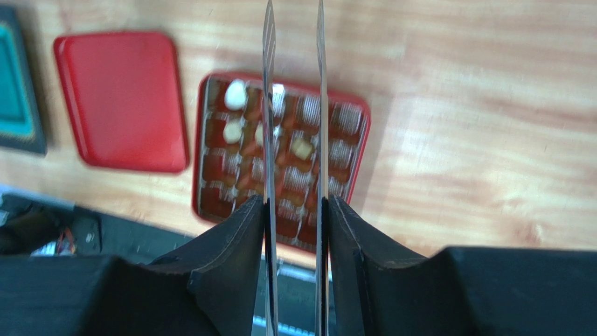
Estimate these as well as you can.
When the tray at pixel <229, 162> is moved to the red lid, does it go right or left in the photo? left
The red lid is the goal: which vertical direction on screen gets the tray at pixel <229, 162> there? up
